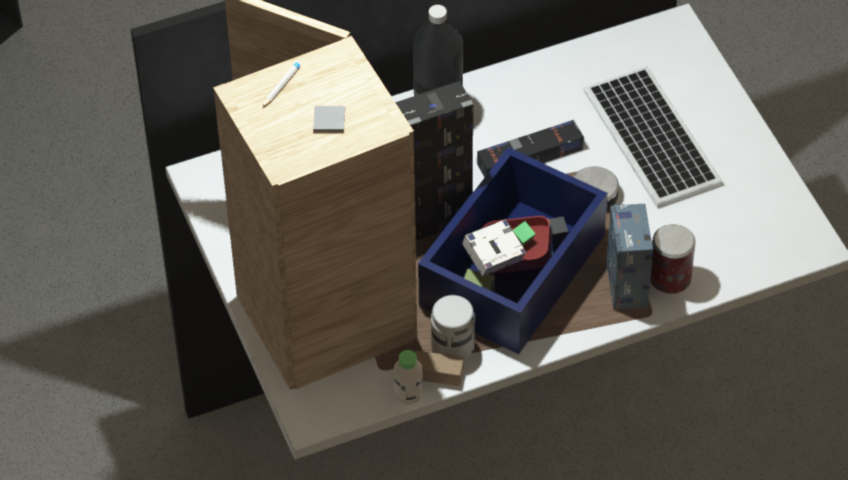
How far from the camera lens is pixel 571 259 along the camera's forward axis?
14.831 feet

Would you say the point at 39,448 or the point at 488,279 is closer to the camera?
the point at 488,279

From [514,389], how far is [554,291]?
1035 millimetres

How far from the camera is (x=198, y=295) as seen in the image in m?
5.178

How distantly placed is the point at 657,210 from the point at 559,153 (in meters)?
0.210

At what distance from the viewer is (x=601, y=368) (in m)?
5.553

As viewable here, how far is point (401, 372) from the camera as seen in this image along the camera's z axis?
436.2 cm

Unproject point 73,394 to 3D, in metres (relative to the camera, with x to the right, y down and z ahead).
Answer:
(-0.735, 0.324, 5.524)

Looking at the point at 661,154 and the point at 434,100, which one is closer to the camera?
the point at 434,100

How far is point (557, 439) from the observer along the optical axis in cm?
544.3

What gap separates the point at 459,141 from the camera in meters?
4.473

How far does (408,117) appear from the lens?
4393mm

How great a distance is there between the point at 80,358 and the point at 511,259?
142.4 centimetres

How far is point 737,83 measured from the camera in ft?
15.930

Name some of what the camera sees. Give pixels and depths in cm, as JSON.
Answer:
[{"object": "jar", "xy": [453, 327], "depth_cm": 439.4}, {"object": "tile", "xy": [329, 118], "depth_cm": 408.2}]

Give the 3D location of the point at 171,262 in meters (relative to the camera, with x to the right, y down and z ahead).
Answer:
(-0.486, 0.043, 5.067)

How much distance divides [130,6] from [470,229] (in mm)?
1879

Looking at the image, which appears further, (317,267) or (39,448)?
(39,448)
